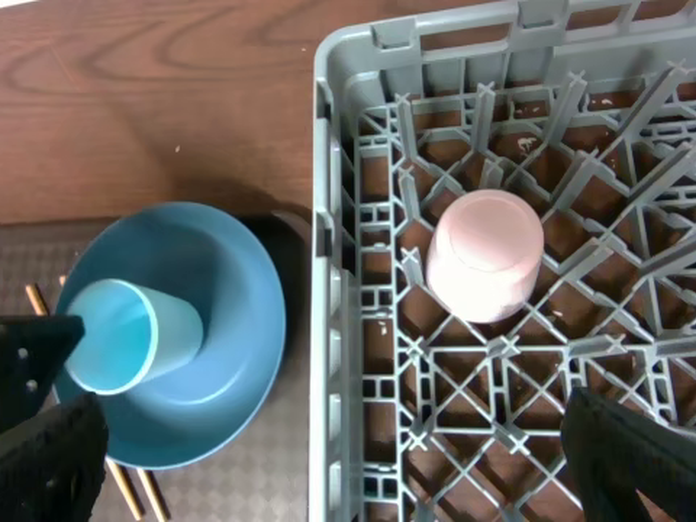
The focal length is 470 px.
Prompt: From the camera's view, which side of the pinkish-white cup at pixel (487, 244) should I push, right or left, to slide it away from the chopstick at pixel (32, 290)?
Response: left

Prompt: In image terms, which way, left or right, should the gripper shift to go from the pinkish-white cup at pixel (487, 244) over to the chopstick at pixel (32, 290)?
Response: left

